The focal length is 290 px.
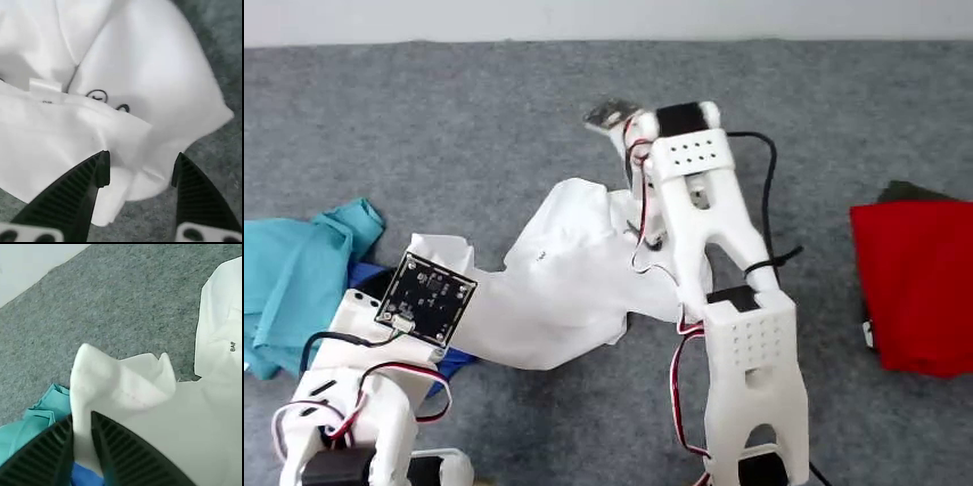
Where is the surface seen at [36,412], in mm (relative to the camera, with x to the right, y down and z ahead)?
(-96, 54, 328)

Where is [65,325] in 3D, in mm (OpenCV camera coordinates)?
(-78, -55, 413)

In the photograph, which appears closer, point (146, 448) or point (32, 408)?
point (146, 448)

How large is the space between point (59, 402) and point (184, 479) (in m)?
0.263

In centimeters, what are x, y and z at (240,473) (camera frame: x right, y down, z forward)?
(7.8, 7.1, 19.7)

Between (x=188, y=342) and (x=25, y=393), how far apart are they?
22.2 cm

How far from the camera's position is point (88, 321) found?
1.298ft

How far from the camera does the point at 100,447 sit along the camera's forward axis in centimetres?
11.4

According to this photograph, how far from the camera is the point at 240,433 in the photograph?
0.656 feet

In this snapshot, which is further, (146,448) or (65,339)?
(65,339)

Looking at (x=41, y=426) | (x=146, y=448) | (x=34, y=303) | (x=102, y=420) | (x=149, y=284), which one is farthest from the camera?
(x=34, y=303)

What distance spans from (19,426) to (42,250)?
0.287 metres

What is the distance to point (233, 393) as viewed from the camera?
215 mm

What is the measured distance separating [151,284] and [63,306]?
139 millimetres

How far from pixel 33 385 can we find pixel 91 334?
10.5cm

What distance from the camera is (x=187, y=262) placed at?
14.29 inches

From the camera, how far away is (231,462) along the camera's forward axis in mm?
199

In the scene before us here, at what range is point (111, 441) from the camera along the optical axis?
0.367 ft

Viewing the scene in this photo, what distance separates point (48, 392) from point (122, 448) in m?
0.263

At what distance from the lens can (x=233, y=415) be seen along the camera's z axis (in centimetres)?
20.6

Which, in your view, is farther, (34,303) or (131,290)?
(34,303)

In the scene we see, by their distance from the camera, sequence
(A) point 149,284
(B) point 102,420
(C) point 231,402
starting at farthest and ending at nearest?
(A) point 149,284, (C) point 231,402, (B) point 102,420

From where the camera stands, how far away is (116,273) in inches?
16.27
